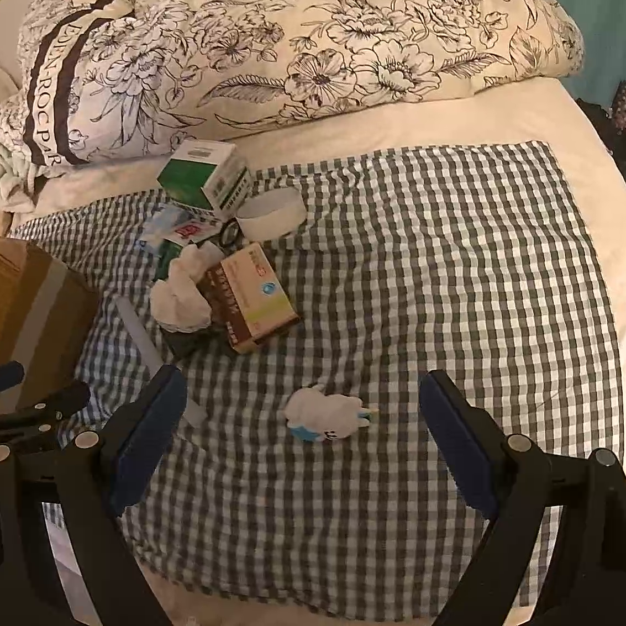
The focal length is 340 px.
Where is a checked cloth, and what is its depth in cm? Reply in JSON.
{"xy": [456, 260], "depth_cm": 34.7}
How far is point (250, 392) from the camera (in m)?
0.34
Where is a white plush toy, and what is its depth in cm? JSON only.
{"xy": [336, 410], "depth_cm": 30.4}
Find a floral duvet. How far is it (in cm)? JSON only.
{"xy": [309, 23], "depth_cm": 39.2}
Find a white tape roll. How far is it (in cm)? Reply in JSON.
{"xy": [269, 215], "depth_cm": 40.6}
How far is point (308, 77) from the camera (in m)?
0.43
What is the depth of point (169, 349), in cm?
37.3
